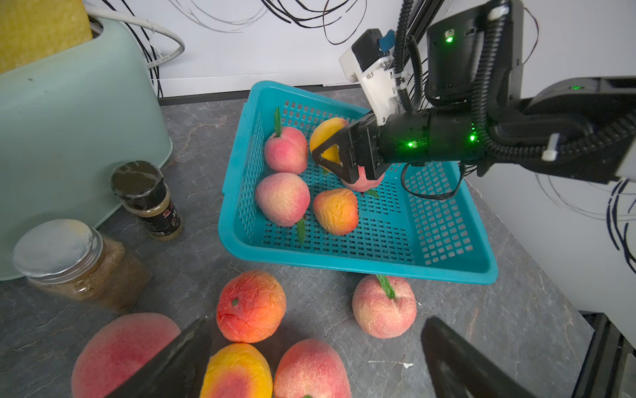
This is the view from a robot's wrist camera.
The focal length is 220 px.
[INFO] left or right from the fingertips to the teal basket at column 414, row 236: right
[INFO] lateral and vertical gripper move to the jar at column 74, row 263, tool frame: 17.3 cm to the left and 2.0 cm down
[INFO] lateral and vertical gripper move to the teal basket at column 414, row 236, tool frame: 18.0 cm to the right and 14.9 cm down
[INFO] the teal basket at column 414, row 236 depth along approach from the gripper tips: 27.2 cm
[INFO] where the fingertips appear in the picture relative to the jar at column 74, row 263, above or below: below
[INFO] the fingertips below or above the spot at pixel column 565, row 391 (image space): above
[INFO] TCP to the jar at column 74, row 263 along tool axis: 6.0 cm
